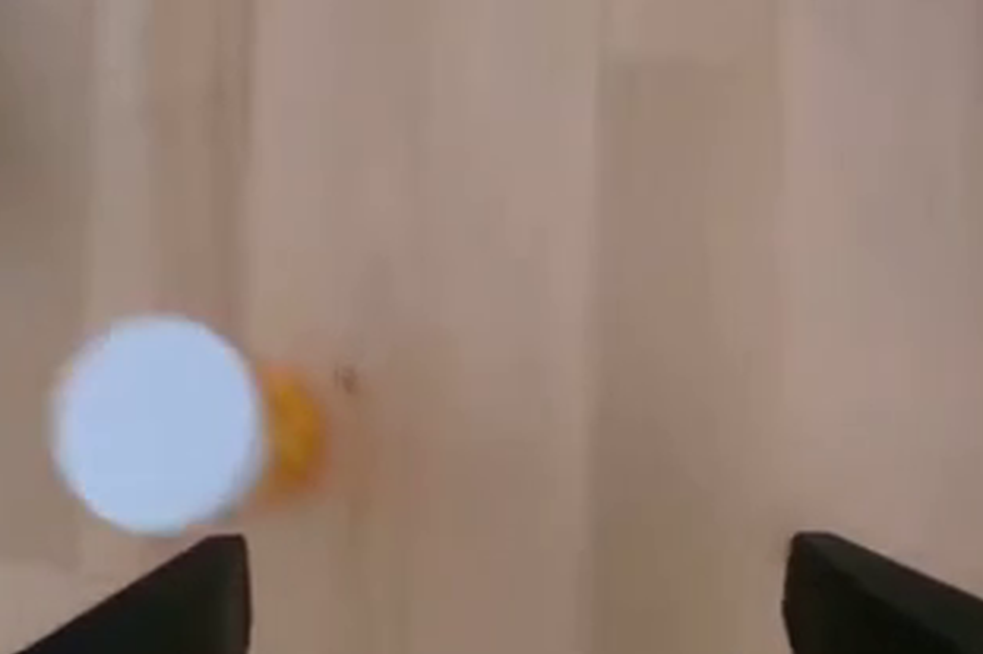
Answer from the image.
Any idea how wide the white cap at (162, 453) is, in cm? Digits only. 4.4
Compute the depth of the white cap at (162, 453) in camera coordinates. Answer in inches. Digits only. 8.1
